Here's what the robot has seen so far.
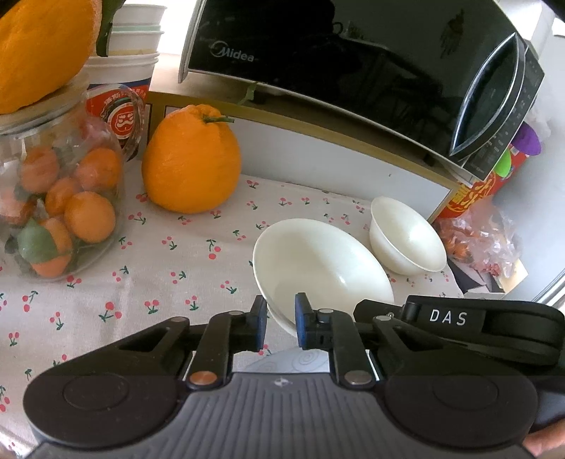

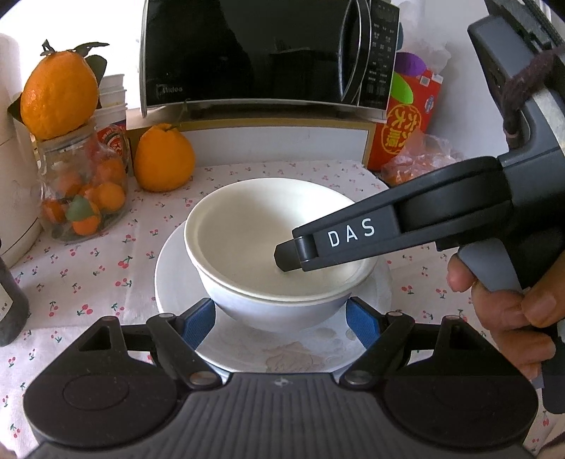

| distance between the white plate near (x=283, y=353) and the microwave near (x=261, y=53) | 16.2in |
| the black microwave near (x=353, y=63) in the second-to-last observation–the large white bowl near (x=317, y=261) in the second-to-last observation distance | 7.7in |
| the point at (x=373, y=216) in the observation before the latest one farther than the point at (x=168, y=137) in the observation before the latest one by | 3.4in |
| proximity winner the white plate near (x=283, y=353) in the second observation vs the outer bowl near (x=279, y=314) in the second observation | the outer bowl |
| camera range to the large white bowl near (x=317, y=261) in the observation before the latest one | 8.6in |
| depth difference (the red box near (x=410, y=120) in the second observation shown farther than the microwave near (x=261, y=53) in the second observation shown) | 12.5in |
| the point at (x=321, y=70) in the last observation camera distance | 15.3in |
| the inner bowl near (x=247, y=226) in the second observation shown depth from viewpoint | 7.2in |
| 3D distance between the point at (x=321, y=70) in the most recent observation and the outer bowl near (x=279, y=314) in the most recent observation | 17.1in |
